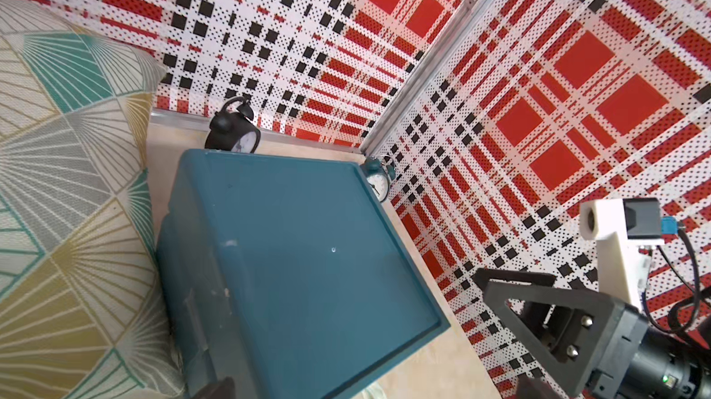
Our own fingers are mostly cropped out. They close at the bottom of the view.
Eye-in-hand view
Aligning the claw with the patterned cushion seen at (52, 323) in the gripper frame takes 229 mm to the left and 69 mm down.
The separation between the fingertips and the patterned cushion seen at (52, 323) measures 259 mm.
